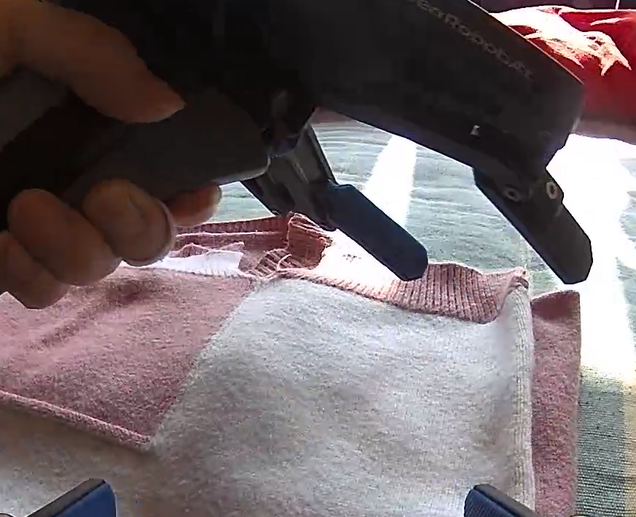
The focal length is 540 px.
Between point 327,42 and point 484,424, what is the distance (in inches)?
5.42

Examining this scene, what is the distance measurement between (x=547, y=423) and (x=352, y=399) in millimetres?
77

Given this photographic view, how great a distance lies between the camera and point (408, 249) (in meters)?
0.230

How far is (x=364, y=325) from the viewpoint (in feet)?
0.814

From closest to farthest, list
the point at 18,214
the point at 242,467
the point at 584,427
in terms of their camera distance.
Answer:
the point at 18,214 → the point at 242,467 → the point at 584,427

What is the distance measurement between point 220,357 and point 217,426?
3.8cm

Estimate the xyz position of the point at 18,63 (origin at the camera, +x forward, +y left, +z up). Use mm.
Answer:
(119, 74, 54)

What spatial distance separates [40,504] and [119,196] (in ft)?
0.398

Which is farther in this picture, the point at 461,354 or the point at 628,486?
the point at 461,354

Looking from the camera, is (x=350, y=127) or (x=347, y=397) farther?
(x=350, y=127)

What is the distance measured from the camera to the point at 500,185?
0.140 metres

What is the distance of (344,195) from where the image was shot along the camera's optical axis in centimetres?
22.7

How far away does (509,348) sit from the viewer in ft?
0.699

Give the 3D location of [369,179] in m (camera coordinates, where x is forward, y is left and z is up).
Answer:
(0.483, -0.046, 0.072)

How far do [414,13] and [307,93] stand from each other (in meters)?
0.036

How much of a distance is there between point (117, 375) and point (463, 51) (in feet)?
0.602

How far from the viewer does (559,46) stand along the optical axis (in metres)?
0.723

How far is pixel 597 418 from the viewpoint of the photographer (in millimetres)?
206

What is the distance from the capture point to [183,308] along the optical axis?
0.262 m

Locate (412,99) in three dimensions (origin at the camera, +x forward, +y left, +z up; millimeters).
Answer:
(127, -23, 39)

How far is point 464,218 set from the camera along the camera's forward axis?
0.402m

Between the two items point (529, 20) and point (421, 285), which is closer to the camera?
point (421, 285)

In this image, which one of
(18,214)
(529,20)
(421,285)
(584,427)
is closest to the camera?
(18,214)
